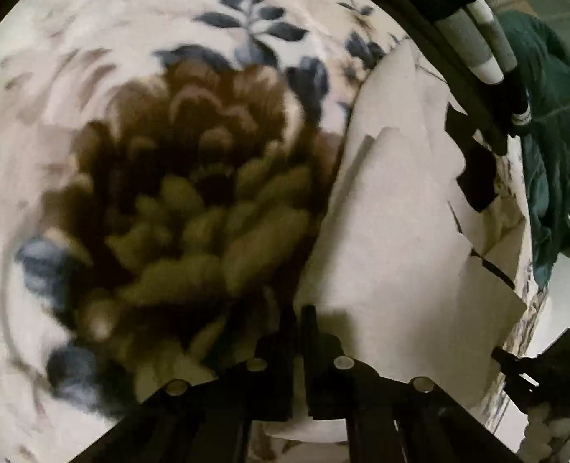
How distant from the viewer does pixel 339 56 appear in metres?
0.15

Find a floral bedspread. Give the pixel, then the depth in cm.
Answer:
(125, 87), 7.8 cm

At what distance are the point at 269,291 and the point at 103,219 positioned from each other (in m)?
0.07

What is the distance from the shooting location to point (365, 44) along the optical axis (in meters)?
0.17

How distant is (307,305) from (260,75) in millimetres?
116

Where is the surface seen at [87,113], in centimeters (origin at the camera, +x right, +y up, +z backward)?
(-7.5, 4.6, -6.9)

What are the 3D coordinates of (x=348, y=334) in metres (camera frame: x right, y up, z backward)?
(0.031, -0.050, -0.116)

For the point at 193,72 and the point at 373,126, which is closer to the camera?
the point at 193,72

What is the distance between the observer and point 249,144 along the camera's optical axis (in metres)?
0.11

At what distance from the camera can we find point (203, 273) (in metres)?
0.10

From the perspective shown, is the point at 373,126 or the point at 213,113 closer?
the point at 213,113

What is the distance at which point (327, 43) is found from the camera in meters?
0.15

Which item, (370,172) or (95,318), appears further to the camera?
(370,172)

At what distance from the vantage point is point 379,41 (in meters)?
0.18

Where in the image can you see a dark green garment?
(560, 150)

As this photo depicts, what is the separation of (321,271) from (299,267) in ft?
0.04

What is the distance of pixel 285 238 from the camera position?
4.61 inches

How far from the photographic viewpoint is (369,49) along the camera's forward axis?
0.17 m

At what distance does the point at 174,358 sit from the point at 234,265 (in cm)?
4.6
